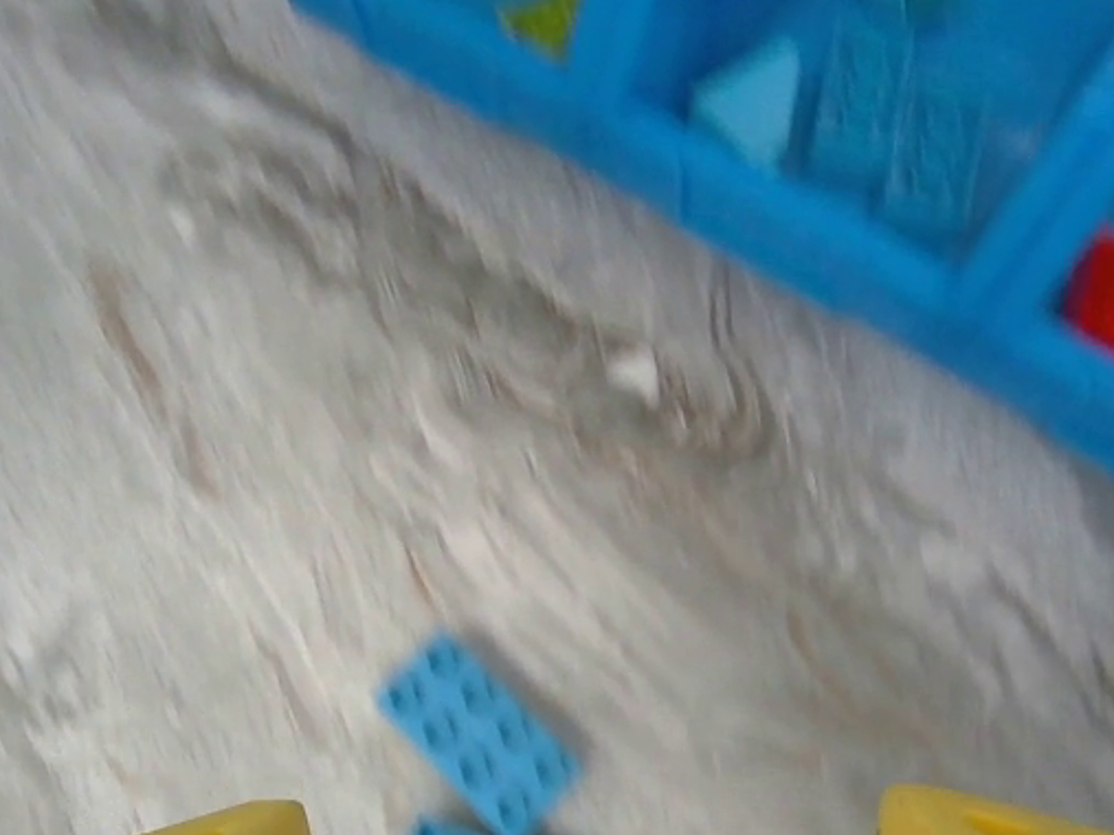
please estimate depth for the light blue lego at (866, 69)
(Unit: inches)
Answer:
Along the camera's viewing axis, the light blue lego at (866, 69) is 13.6 inches out.
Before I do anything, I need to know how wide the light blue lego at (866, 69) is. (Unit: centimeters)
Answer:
The real-world width of the light blue lego at (866, 69) is close to 3.1 centimeters.
